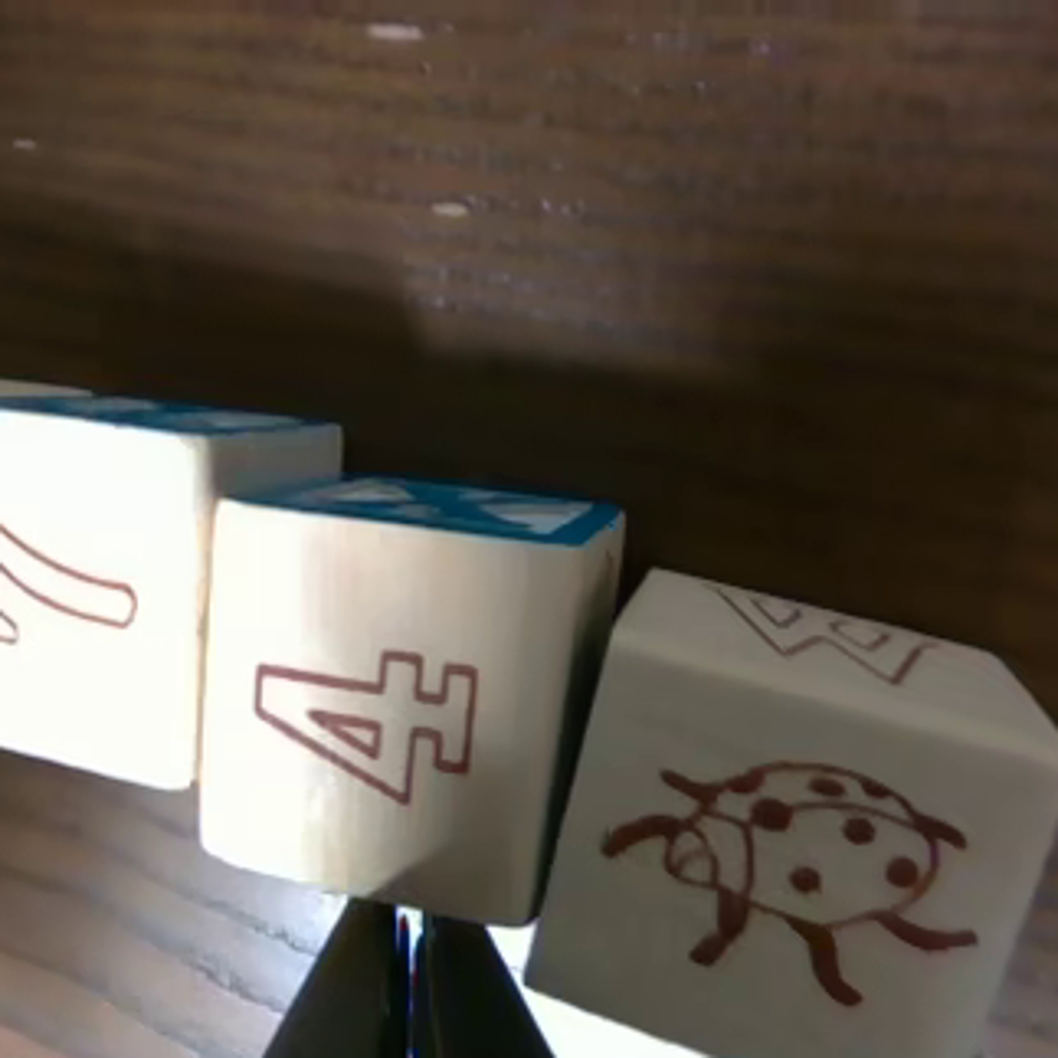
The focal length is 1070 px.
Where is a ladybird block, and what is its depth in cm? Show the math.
Position in the image: (827, 774)
Edges: (579, 760), (1021, 916)
Apparent span = √((1021 - 579)² + (916 - 760)²) = 469 px
Actual span ≈ 2.9 cm
Distance = focal length · actual span / apparent span = 1070 · 2.9 / 469 = 6.6 cm
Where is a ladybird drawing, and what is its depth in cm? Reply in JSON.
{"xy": [810, 850], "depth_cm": 7.0}
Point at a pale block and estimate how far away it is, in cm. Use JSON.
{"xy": [411, 594], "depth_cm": 7.6}
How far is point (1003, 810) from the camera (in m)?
0.066
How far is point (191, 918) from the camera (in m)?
0.127
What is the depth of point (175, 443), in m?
0.083
